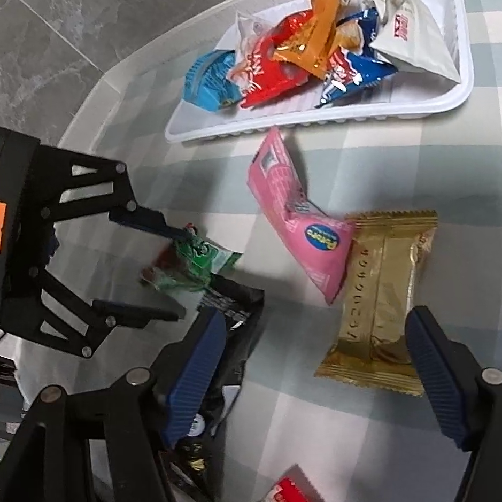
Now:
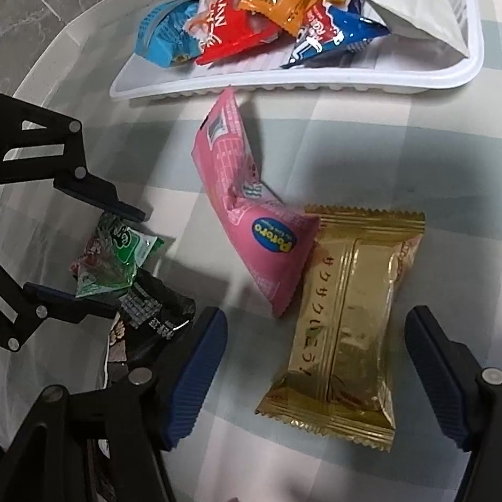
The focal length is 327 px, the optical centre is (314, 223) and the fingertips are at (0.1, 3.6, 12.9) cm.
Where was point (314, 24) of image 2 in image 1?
[336, 69]
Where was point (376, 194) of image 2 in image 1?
[400, 201]
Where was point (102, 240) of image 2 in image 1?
[180, 253]
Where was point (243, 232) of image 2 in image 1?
[298, 237]
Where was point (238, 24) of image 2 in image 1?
[273, 72]
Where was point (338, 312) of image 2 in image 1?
[374, 289]
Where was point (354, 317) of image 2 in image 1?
[387, 292]
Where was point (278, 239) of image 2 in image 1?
[326, 240]
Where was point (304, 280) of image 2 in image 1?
[347, 269]
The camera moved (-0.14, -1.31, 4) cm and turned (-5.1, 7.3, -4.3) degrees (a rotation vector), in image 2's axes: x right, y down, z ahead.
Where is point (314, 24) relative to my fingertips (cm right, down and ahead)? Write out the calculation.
Match in image 1: (336, 69)
Lens distortion: too large to triangulate
Depth by eye ≈ 15.6 cm
Right of the camera ≈ 0.0 cm
Down from the camera ≈ -10.9 cm
From the fingertips = (right, down, depth) - fingertips = (0.0, -10.9, 15.6) - (0.1, 3.6, 12.9) = (-0.1, -14.5, 2.7) cm
Between the fingers? no
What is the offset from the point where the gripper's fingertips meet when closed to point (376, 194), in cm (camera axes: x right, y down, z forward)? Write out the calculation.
Match in image 1: (400, 201)
Lens distortion: too large to triangulate
Depth by eye ≈ 14.9 cm
Right of the camera = (x - centre x) · depth / focal length = (376 - 314) · 14.9 / 327 = 2.8 cm
Down from the camera = (y - centre y) · depth / focal length = (194 - 223) · 14.9 / 327 = -1.3 cm
From the fingertips = (right, down, depth) - fingertips = (2.8, -1.3, 14.9) - (0.1, 3.6, 12.9) = (2.7, -4.9, 2.0) cm
Between the fingers? no
